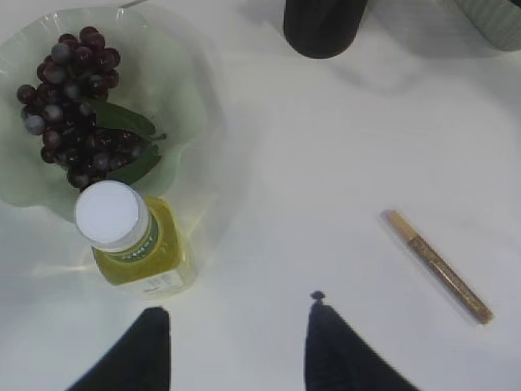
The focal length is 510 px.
Move the jaws to point at the pen holder at <321, 20>: how far each way in centimetres? Just the number. Use signs: + is right and up. (+8.4, +6.6)
Must the end effector translate rightward to align with the bottle at <141, 252>? Write 1 for yes and 0 for no. 0
does the gold glue pen fall within 20 cm of gripper tips
Write 1 for yes and 0 for no. 0
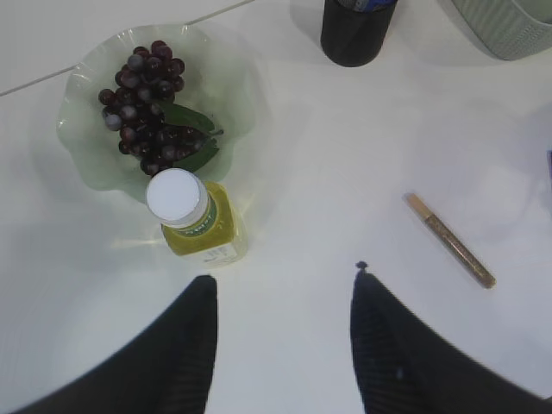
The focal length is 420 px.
Move the jaws to point at the pen holder at <354, 34>: how far each way in centimetres? Just the number. Count right and up as positive. (+8.4, +6.6)
Must the end effector translate rightward to align with the gold glue pen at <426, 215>? Write 1 for yes and 0 for no. 1
does the bottle cap fall within 40 cm of gripper tips
Write 1 for yes and 0 for no. 1
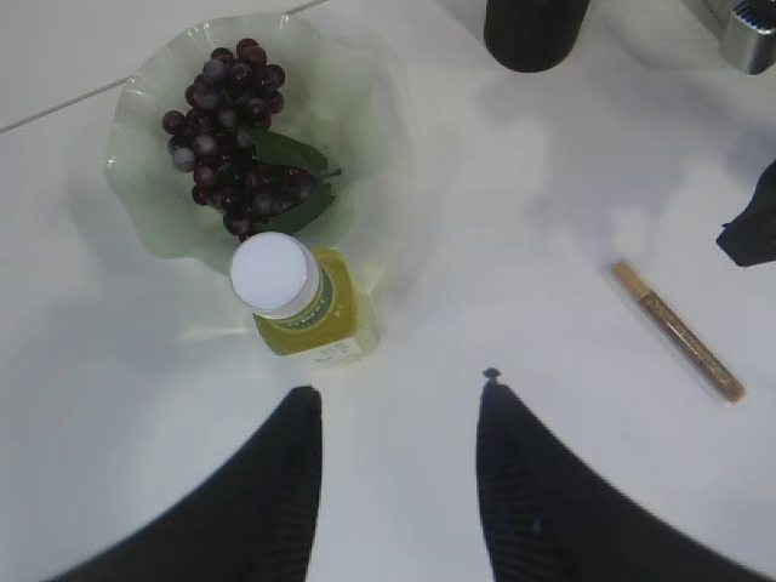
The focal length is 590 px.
Must the end effector translate rightward to align with the bottle at <311, 315>? Write 1 for yes and 0 for no. 0
